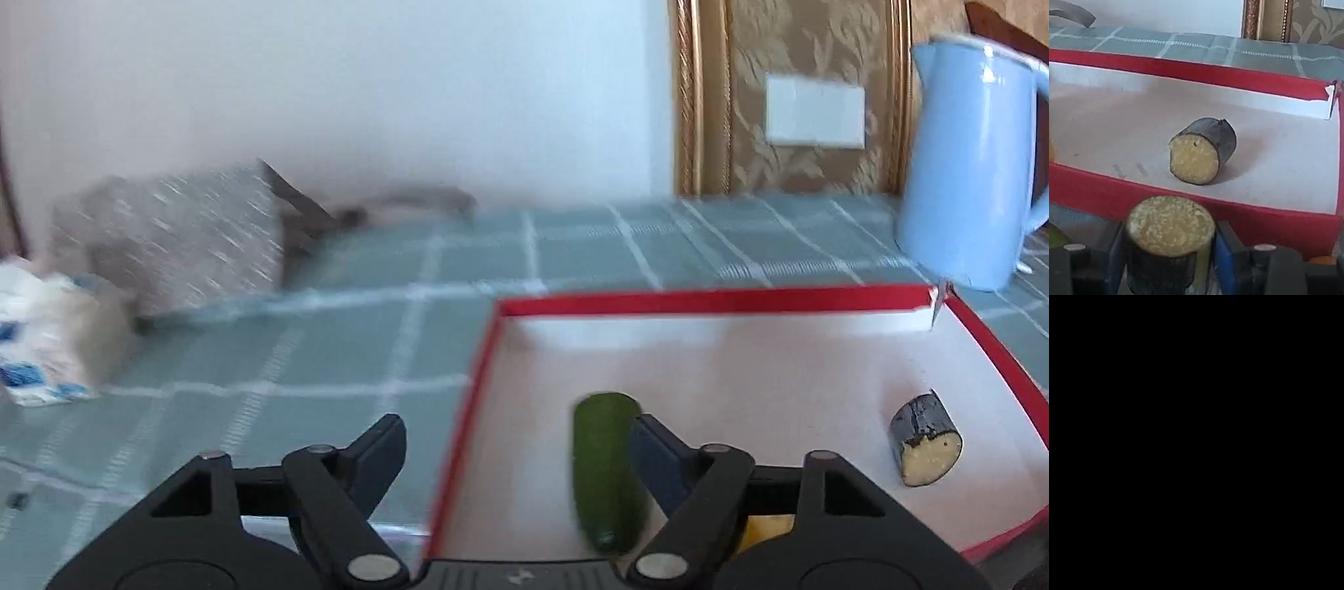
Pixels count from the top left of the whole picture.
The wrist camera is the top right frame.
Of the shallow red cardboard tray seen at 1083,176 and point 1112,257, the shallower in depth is point 1112,257.
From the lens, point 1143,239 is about 127 mm away.
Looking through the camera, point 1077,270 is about 91 mm away.
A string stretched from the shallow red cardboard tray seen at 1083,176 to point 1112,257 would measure 108 mm.
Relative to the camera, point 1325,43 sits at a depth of 673 mm.
